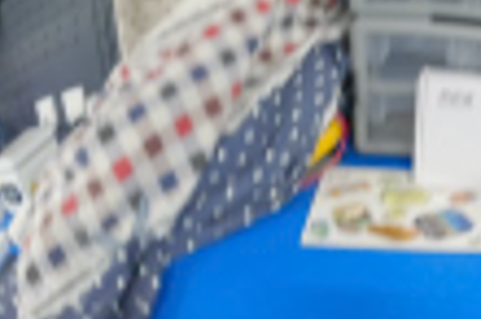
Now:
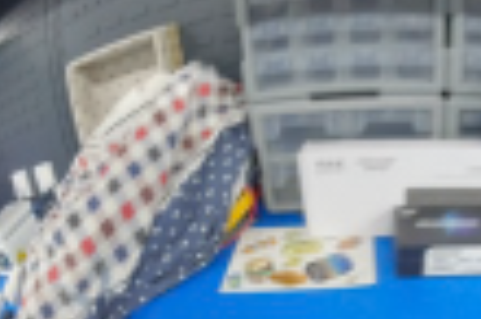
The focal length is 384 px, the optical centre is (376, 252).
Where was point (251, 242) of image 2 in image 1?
[338, 184]
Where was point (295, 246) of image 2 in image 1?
[395, 195]
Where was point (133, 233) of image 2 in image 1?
[188, 156]
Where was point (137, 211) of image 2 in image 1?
[197, 128]
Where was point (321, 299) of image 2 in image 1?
[435, 261]
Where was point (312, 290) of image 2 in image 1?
[424, 250]
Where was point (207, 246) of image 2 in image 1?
[284, 184]
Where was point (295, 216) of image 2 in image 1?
[391, 159]
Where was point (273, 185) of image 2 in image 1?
[369, 119]
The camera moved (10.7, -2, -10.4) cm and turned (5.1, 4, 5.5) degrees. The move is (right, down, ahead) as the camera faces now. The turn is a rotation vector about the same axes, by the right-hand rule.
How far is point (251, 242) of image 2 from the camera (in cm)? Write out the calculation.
Same point in image 1: (338, 184)
Lens distortion: too large to triangulate
Estimated depth: about 57.9 cm
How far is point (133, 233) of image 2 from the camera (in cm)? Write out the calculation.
Same point in image 1: (188, 156)
Lens distortion: too large to triangulate
Estimated depth: about 43.1 cm
